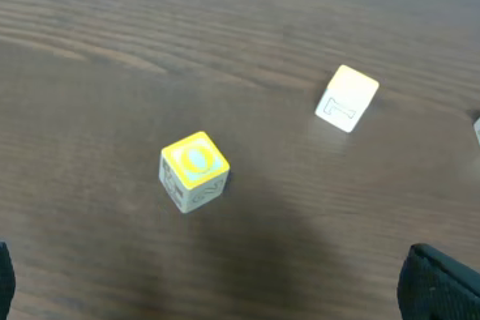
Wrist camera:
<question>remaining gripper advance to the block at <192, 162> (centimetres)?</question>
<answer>About 13.3 cm.</answer>
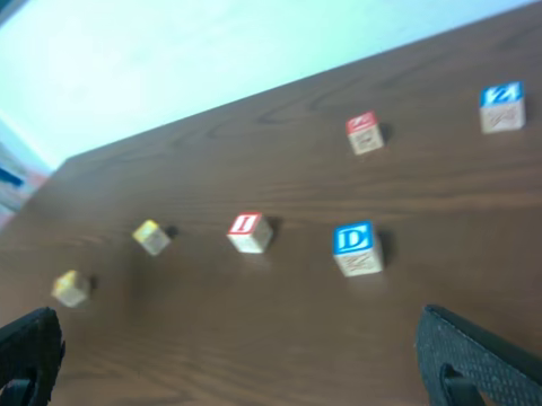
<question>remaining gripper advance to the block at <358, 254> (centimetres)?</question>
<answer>About 16.8 cm.</answer>
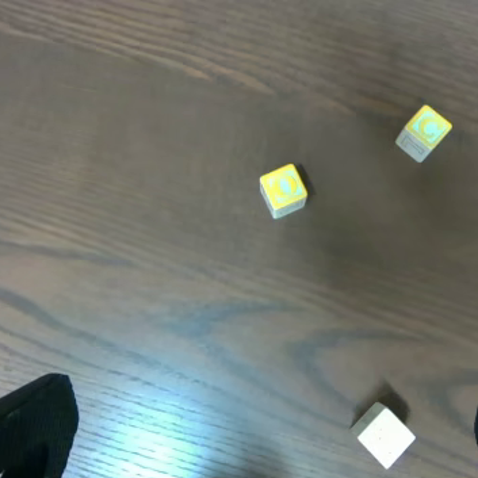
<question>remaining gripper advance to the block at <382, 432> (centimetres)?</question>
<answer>About 15.1 cm.</answer>
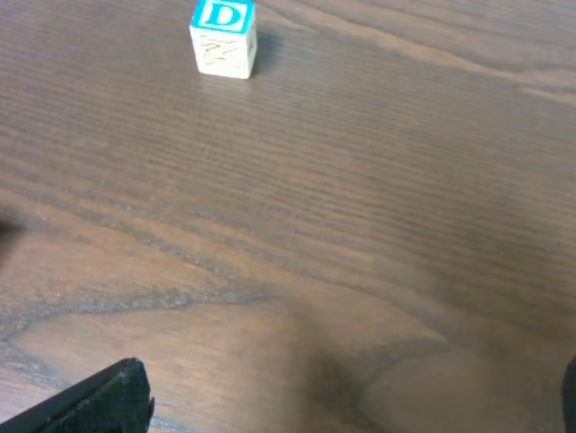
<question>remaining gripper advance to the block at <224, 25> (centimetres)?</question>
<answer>About 17.6 cm.</answer>
